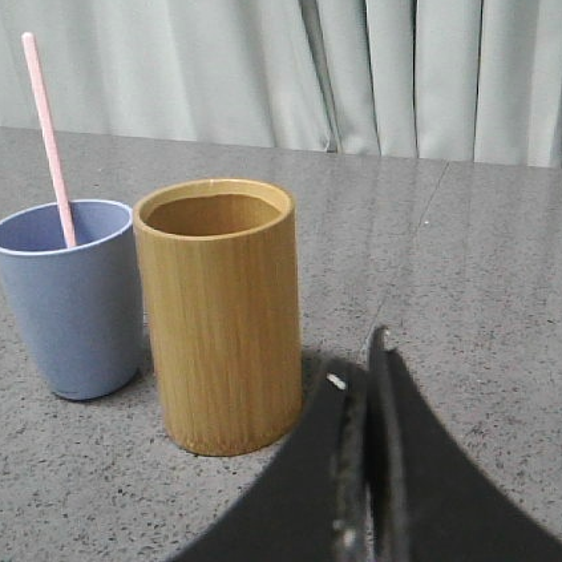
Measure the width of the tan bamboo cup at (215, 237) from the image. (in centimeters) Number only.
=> 7.6
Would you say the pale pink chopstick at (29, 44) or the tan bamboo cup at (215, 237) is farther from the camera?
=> pale pink chopstick
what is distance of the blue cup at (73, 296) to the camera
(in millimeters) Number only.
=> 360
